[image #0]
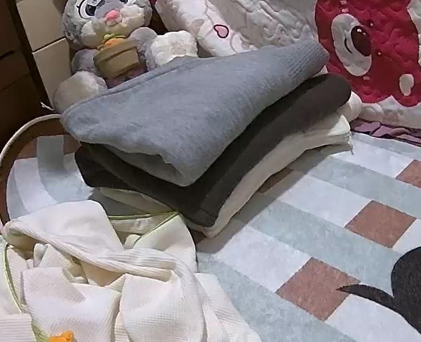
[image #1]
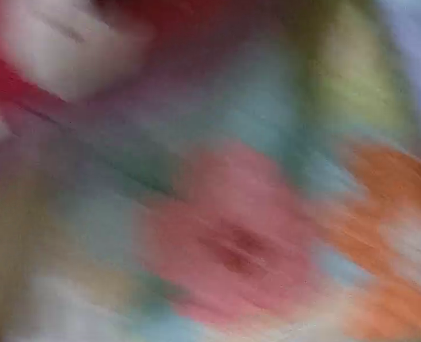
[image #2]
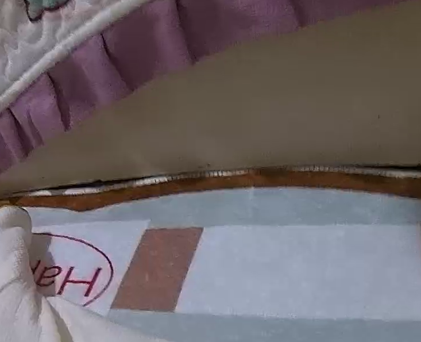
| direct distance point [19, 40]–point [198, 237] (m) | 0.204 |
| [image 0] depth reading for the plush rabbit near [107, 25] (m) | 0.924 |
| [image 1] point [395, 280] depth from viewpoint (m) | 0.326 |
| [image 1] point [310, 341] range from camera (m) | 0.344 |
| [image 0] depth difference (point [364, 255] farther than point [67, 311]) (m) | 0.103 |
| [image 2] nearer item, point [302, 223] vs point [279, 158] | point [302, 223] |
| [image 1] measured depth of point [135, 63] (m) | 0.285 |
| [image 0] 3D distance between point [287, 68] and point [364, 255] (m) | 0.284 |
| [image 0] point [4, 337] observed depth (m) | 0.391 |
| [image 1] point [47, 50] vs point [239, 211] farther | point [239, 211] |
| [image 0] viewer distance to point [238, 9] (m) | 0.901 |
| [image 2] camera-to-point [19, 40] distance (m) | 0.296 |
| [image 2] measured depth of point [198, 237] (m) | 0.281 |
